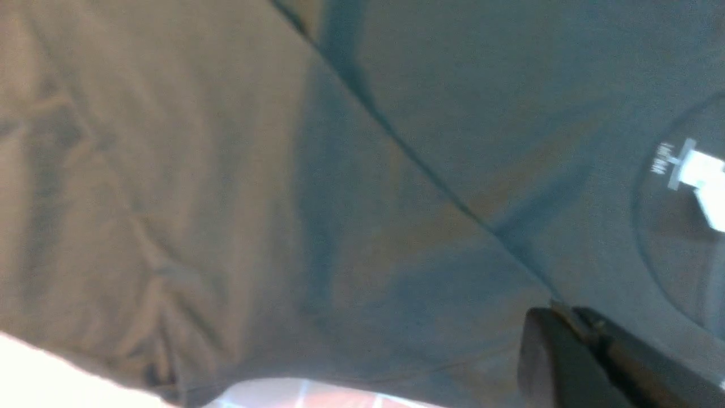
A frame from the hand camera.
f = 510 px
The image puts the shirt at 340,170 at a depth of 33.5 centimeters.
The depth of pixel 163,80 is 36.0 centimeters.
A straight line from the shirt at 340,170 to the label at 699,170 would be 21.3 centimeters long.
